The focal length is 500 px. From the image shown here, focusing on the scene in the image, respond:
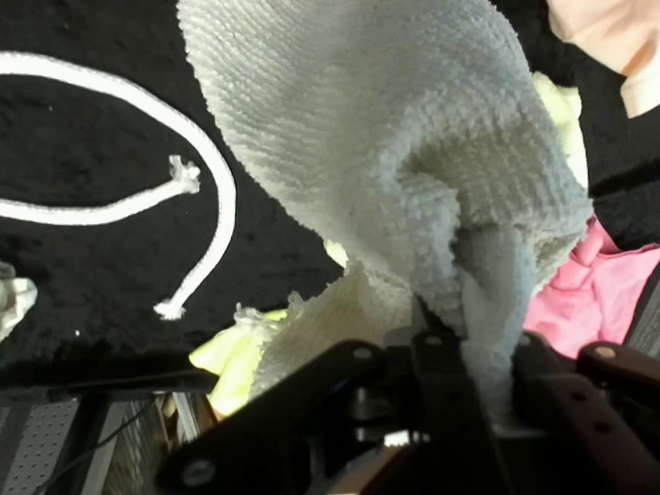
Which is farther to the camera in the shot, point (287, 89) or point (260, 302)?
point (260, 302)

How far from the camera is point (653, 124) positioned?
413mm

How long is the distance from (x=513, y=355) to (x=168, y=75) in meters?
0.330

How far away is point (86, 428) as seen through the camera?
475 millimetres

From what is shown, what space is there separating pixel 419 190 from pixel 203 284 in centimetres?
38.2

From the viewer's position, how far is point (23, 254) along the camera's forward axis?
447mm

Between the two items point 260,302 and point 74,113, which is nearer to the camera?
point 74,113

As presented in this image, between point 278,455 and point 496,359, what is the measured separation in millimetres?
56

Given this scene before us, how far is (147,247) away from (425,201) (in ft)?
1.226

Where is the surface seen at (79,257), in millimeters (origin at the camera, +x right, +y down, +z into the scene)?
(-218, 9, 453)

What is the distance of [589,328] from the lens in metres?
0.492

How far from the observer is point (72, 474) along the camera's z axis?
17.33 inches

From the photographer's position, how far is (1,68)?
352 mm

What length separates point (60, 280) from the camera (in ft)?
1.529

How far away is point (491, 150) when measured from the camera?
0.428 ft

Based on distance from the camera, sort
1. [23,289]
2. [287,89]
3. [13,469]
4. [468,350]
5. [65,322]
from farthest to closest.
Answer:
[13,469] > [65,322] > [23,289] > [287,89] > [468,350]

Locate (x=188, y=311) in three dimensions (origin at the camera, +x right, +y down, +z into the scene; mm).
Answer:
(-137, 63, 498)

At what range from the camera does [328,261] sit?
18.66 inches

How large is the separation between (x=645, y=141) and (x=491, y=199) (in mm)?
381

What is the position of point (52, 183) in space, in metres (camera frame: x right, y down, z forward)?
(-0.218, -0.050, 0.411)

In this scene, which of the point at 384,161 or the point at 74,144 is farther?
the point at 74,144

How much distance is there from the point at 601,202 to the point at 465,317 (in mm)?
401

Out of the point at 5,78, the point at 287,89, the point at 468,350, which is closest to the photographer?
the point at 468,350
